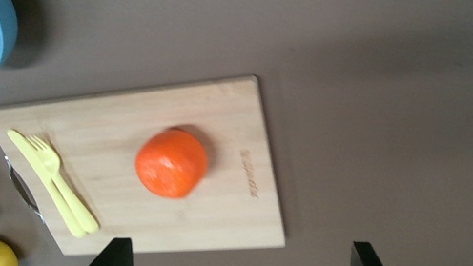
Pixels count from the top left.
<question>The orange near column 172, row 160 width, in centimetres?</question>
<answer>7.2 cm or so.</answer>
